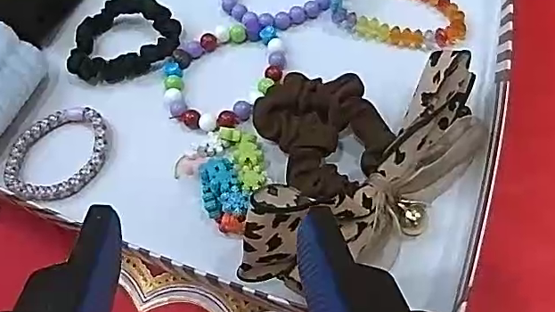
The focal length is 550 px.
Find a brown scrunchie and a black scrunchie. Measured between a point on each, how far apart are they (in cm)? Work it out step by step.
Brown scrunchie: pixel (301, 116), depth ≈ 26.0 cm
Black scrunchie: pixel (138, 63), depth ≈ 31.1 cm
Difference in the image plane ≈ 8.8 cm
Depth difference = 31.1 - 26.0 = 5.1 cm
Straight-line distance = √(difference in the image plane² + depth difference²) = √(8.8² + 5.1²) = 10.2 cm
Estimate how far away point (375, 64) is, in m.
0.28
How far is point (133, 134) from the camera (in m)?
0.29
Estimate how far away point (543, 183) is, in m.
0.22
